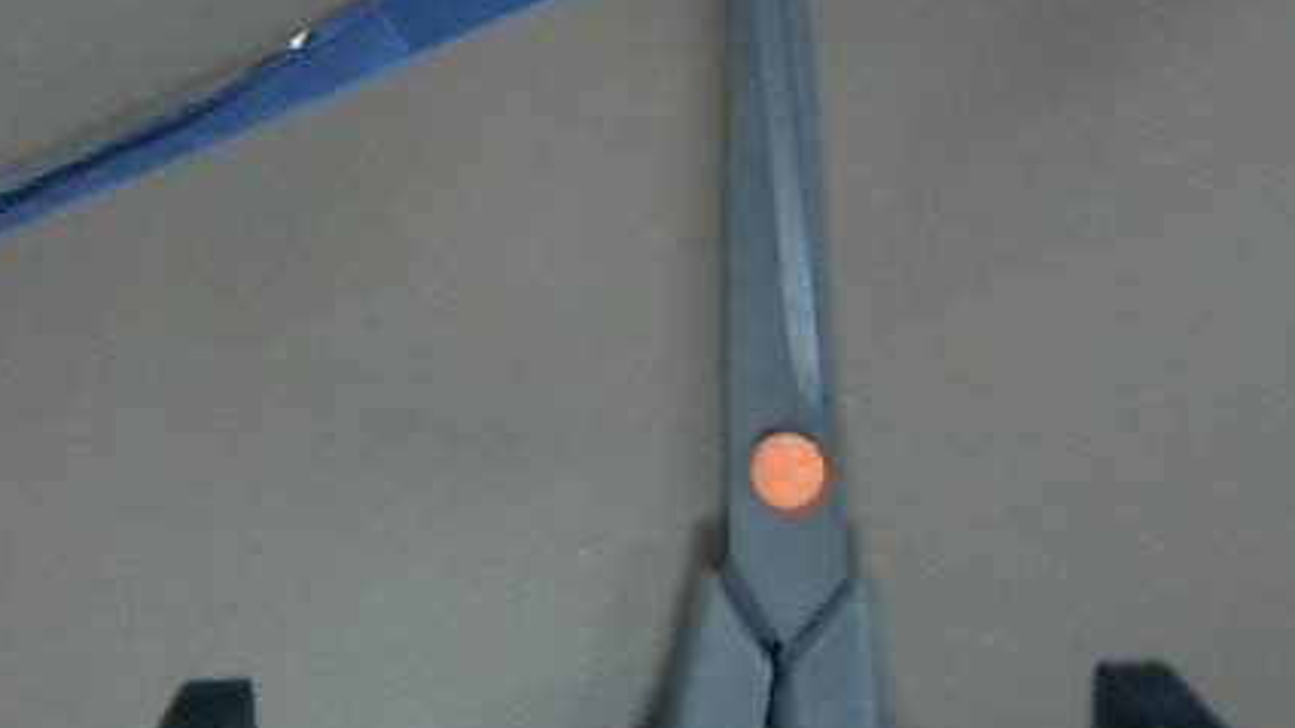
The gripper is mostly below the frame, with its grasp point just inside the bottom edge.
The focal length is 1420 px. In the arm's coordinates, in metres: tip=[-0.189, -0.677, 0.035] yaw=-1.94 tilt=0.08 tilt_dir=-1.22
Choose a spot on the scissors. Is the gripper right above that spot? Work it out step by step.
Scissors: at (775, 461)
Going straight down, the gripper lands at: (634, 600)
Gap right in the picture ≈ 0.018 m
Gap up in the picture ≈ 0.021 m
Picture right, in the arm's axes = (cos(yaw), sin(yaw)) = (cos(-1.94), sin(-1.94)) = (-0.361, -0.933)
Picture up, in the arm's axes = (-sin(yaw), cos(yaw)) = (0.933, -0.361)
Move = gap right * picture right + gap up * picture up = 0.018 * (-0.361, -0.933) + 0.021 * (0.933, -0.361) = (0.013, -0.024) m
Goal = tip + move = (-0.189, -0.677) + (0.013, -0.024) = (-0.176, -0.701) m
Distance to move = sqrt(0.013^2 + (-0.024)^2) = 0.027 m
Lined up (within 0.02 m)? 0.027 >= 0.02, so no
